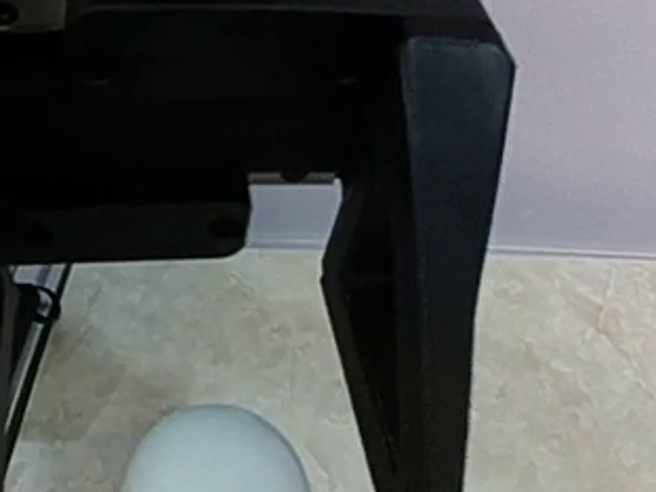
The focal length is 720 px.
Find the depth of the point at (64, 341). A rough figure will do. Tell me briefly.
Maybe 484 millimeters.
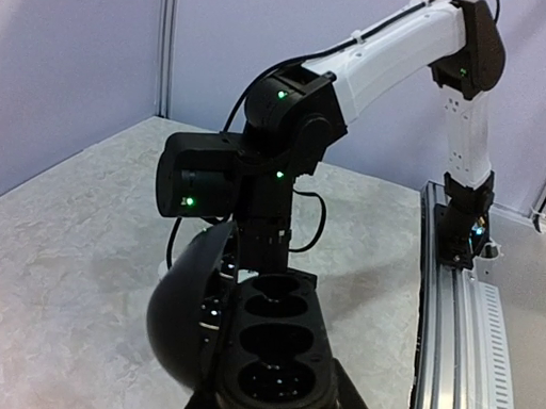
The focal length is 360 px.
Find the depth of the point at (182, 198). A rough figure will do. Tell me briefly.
Maybe 276 millimeters.
